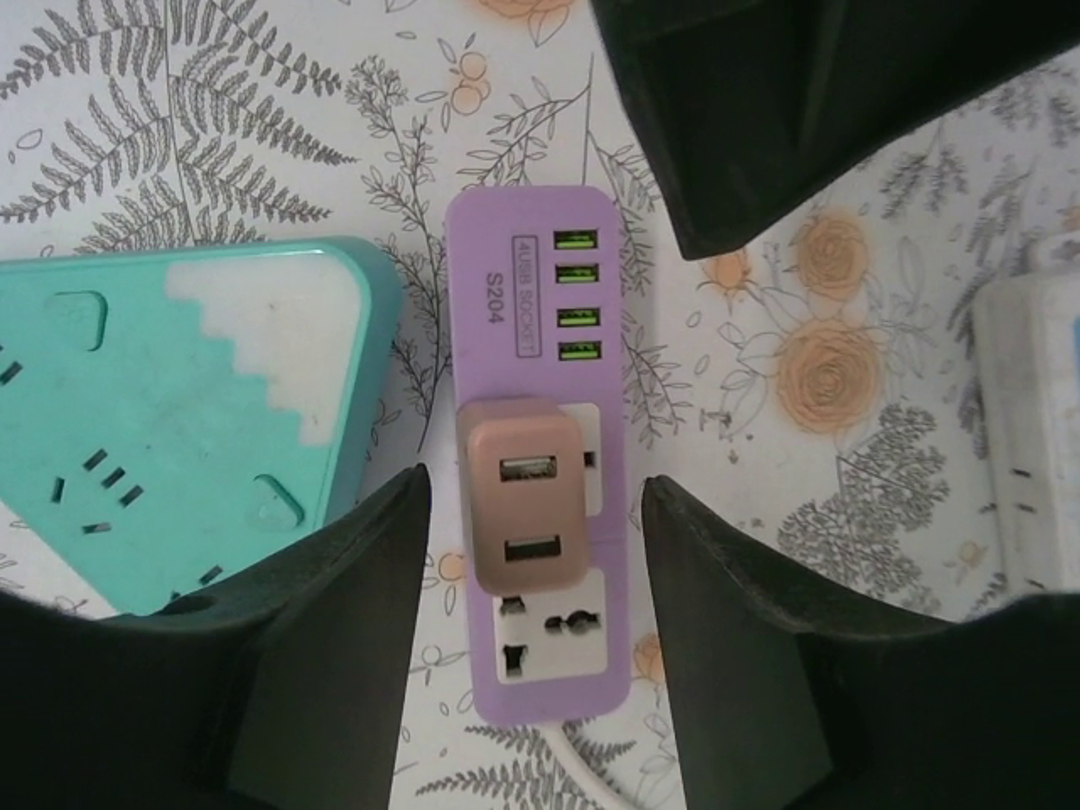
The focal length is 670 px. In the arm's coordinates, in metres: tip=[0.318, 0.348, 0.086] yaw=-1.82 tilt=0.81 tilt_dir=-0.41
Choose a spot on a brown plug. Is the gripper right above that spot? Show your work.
Brown plug: pixel (527, 503)
Where the gripper would land: (535, 487)
Error right in the image: about -0.002 m
Error up in the image: about -0.003 m
Image right, in the arm's axes = (cos(yaw), sin(yaw)) = (cos(-1.82), sin(-1.82)) = (-0.247, -0.969)
Image up, in the arm's axes = (-sin(yaw), cos(yaw)) = (0.969, -0.247)
Move = error right * image right + error up * image up = -0.002 * (-0.247, -0.969) + (-0.003) * (0.969, -0.247) = (-0.002, 0.003) m
Goal = tip + move = (0.318, 0.348) + (-0.002, 0.003) = (0.316, 0.351) m
Length of the move = sqrt((-0.002)^2 + 0.003^2) = 0.004 m
Lined up (within 0.02 m)? 0.004 < 0.02, so yes
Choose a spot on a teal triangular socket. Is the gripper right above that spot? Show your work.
Teal triangular socket: pixel (171, 424)
Where the gripper would land: (535, 487)
Error right in the image: about -0.088 m
Error up in the image: about 0.012 m
Image right, in the arm's axes = (cos(yaw), sin(yaw)) = (cos(-1.82), sin(-1.82)) = (-0.247, -0.969)
Image up, in the arm's axes = (-sin(yaw), cos(yaw)) = (0.969, -0.247)
Move = error right * image right + error up * image up = -0.088 * (-0.247, -0.969) + 0.012 * (0.969, -0.247) = (0.033, 0.082) m
Goal = tip + move = (0.318, 0.348) + (0.033, 0.082) = (0.351, 0.430) m
Length of the move = sqrt(0.033^2 + 0.082^2) = 0.088 m
Lined up (within 0.02 m)? 0.088 >= 0.02, so no
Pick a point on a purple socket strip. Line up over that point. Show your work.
Purple socket strip: pixel (527, 304)
Where the gripper would land: (535, 487)
Error right in the image: about 0.004 m
Error up in the image: about 0.043 m
Image right, in the arm's axes = (cos(yaw), sin(yaw)) = (cos(-1.82), sin(-1.82)) = (-0.247, -0.969)
Image up, in the arm's axes = (-sin(yaw), cos(yaw)) = (0.969, -0.247)
Move = error right * image right + error up * image up = 0.004 * (-0.247, -0.969) + 0.043 * (0.969, -0.247) = (0.041, -0.014) m
Goal = tip + move = (0.318, 0.348) + (0.041, -0.014) = (0.359, 0.334) m
Length of the move = sqrt(0.041^2 + (-0.014)^2) = 0.043 m
Lined up already (within 0.02 m)? 0.043 >= 0.02, so no
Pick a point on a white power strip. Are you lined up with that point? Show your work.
White power strip: pixel (1030, 424)
Where the gripper would land: (535, 487)
Error right in the image: about 0.177 m
Error up in the image: about 0.008 m
Image right, in the arm's axes = (cos(yaw), sin(yaw)) = (cos(-1.82), sin(-1.82)) = (-0.247, -0.969)
Image up, in the arm's axes = (-sin(yaw), cos(yaw)) = (0.969, -0.247)
Move = error right * image right + error up * image up = 0.177 * (-0.247, -0.969) + 0.008 * (0.969, -0.247) = (-0.036, -0.173) m
Goal = tip + move = (0.318, 0.348) + (-0.036, -0.173) = (0.282, 0.175) m
Length of the move = sqrt((-0.036)^2 + (-0.173)^2) = 0.177 m
Lined up (within 0.02 m)? 0.177 >= 0.02, so no
